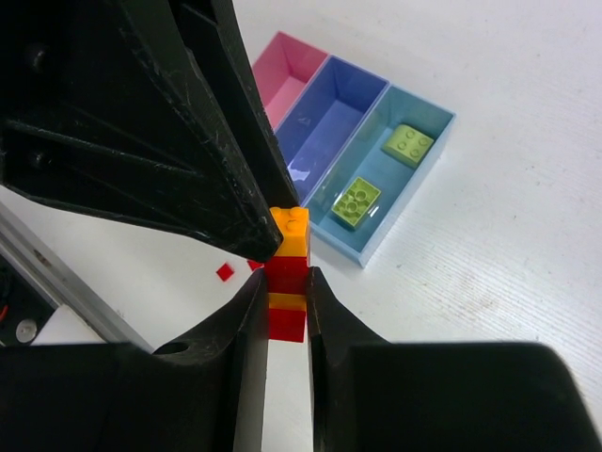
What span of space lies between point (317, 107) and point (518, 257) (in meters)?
0.270

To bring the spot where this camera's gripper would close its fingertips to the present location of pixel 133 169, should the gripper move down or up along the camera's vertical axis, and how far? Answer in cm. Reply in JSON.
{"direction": "up", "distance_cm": 3.6}

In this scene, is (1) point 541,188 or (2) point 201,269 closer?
(1) point 541,188

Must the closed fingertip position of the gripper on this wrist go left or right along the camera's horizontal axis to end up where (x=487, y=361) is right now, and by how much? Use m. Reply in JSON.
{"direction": "right", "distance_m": 0.022}

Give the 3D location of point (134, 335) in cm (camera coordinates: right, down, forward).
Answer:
(-20.2, 12.8, 44.2)

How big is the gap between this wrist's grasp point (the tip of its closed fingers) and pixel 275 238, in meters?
0.032

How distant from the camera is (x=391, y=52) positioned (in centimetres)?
46.4

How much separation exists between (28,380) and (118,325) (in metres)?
0.475

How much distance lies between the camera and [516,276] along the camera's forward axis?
1.212 feet

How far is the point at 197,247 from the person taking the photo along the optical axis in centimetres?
45.3

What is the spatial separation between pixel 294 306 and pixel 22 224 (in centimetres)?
55.0

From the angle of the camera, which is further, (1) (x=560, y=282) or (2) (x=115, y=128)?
(1) (x=560, y=282)

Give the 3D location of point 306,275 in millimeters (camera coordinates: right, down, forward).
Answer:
(1, 17, 133)

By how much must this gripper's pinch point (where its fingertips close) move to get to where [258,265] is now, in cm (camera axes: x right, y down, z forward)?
(-4.6, 2.2, 27.7)

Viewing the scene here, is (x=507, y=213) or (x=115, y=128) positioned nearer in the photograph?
(x=115, y=128)

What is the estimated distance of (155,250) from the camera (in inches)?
18.28

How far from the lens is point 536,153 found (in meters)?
0.395

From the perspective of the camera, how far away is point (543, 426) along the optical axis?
29 millimetres

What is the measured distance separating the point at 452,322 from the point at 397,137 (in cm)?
20.5

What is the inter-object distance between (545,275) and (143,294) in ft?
1.461

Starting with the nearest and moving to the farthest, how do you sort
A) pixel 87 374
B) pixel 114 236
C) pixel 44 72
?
pixel 87 374 < pixel 44 72 < pixel 114 236

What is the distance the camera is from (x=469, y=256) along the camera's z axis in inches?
15.10

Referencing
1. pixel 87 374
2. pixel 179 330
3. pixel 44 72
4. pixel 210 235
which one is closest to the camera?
pixel 87 374

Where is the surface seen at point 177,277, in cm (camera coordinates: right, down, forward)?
(-15.2, 5.9, 44.9)

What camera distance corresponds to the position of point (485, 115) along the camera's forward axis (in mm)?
418

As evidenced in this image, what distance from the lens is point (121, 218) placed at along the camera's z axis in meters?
0.113
